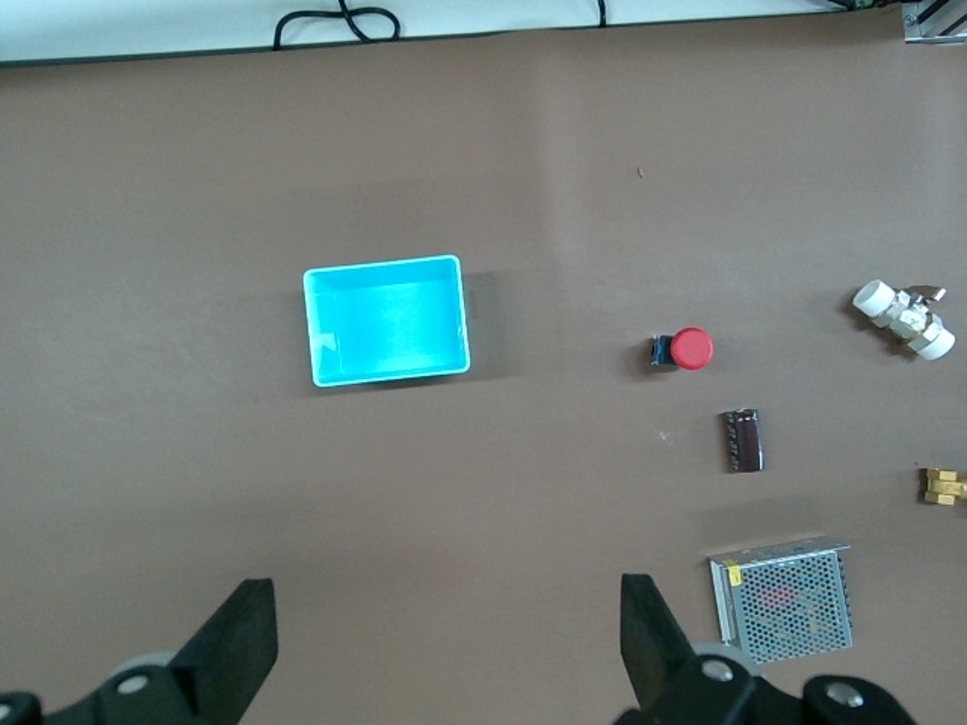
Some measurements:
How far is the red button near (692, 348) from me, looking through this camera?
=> 52.6 cm
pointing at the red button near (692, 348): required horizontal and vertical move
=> Right: 19.4 cm / up: 4.9 cm
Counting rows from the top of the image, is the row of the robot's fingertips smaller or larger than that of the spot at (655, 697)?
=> Smaller
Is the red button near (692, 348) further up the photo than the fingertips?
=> Yes
